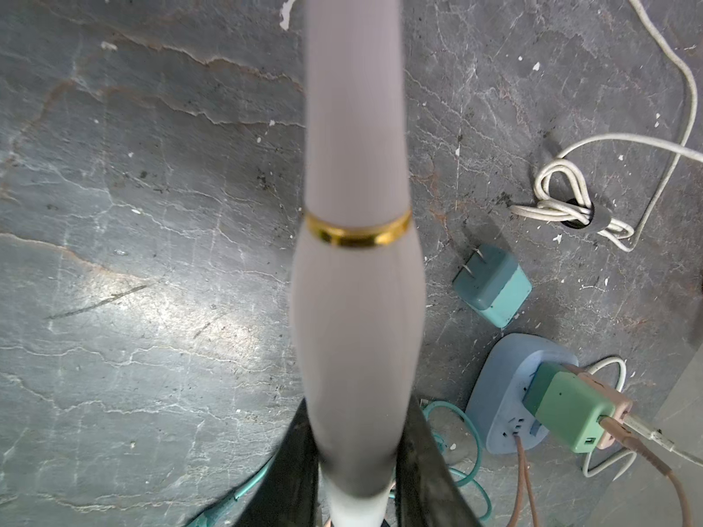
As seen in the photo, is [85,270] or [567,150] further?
[567,150]

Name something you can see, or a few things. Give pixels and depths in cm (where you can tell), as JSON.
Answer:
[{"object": "blue power strip", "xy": [509, 401], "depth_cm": 24.1}, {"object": "teal charger", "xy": [492, 286], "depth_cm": 19.5}, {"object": "pink cable", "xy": [522, 476]}, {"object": "electric toothbrush", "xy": [356, 297]}]

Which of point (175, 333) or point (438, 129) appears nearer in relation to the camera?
point (175, 333)

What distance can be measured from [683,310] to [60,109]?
67.2cm

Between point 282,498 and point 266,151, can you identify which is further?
point 266,151

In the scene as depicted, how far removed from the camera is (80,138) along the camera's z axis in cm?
11.5

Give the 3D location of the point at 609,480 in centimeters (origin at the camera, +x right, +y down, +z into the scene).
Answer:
(44.0, 34.5, 50.4)

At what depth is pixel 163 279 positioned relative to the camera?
0.466ft

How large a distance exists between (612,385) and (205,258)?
50.8 cm

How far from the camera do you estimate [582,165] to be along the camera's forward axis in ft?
0.771

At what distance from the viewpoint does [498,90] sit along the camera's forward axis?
18.2cm

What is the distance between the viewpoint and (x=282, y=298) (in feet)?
0.551

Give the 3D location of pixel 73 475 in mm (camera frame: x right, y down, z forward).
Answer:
(-138, 99, 154)

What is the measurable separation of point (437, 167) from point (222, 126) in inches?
4.82

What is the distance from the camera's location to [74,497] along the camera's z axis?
0.158 meters

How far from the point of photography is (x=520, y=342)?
0.248 metres

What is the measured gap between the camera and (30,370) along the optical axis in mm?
133

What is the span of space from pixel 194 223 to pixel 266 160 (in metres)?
0.044
